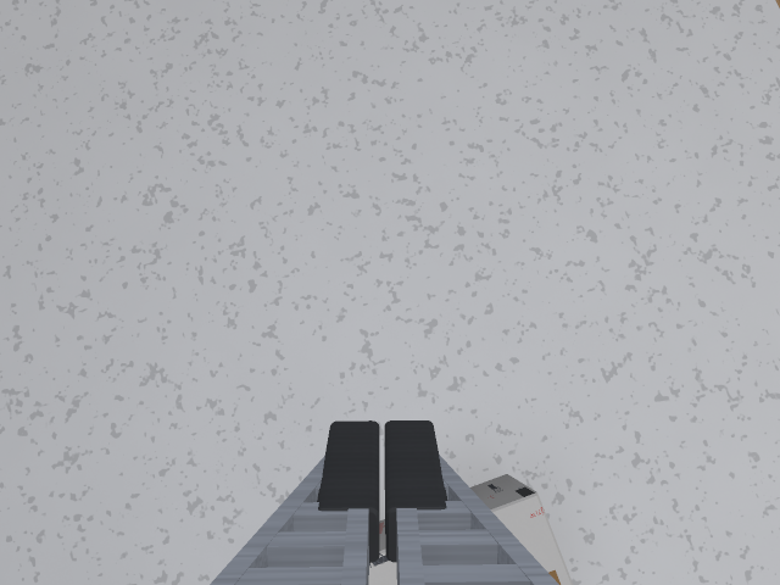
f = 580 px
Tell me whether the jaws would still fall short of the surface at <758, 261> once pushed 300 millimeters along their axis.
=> no
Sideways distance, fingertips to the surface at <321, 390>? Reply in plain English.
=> The left/right gap between the gripper fingers and the surface at <321, 390> measures 28 millimeters left.
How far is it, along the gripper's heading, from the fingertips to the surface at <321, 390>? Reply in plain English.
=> Looking down the gripper's axis, the fingertips are behind the surface at <321, 390> by 138 millimeters.
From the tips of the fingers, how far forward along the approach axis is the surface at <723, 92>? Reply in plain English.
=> The approach-axis offset between the TCP and the surface at <723, 92> is 197 millimeters.
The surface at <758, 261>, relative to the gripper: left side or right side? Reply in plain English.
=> To center on the surface at <758, 261>, the arm must translate right.
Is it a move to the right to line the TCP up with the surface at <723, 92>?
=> yes
